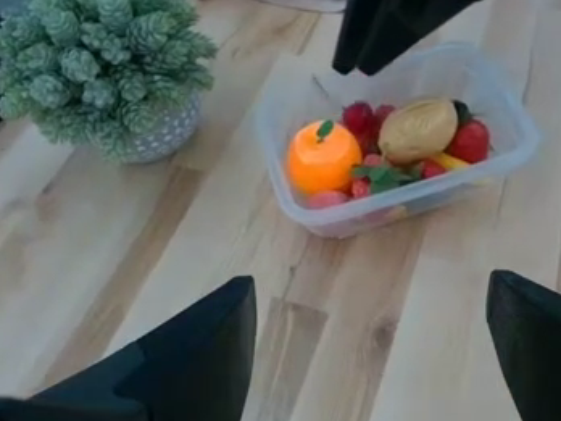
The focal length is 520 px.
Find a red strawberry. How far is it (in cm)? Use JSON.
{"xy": [471, 141], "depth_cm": 37.0}
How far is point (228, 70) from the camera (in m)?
0.488
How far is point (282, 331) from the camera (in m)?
0.334
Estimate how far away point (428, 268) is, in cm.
34.7
